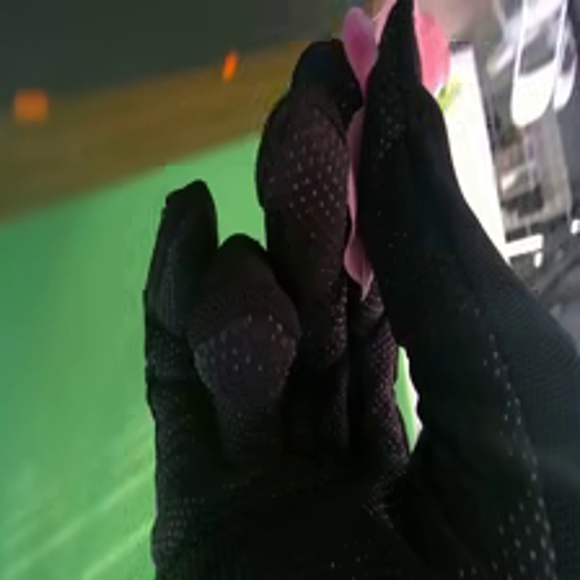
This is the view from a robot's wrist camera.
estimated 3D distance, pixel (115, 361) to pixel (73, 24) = 257 millimetres
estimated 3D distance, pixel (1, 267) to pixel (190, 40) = 257 millimetres
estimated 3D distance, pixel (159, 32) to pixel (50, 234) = 213 millimetres
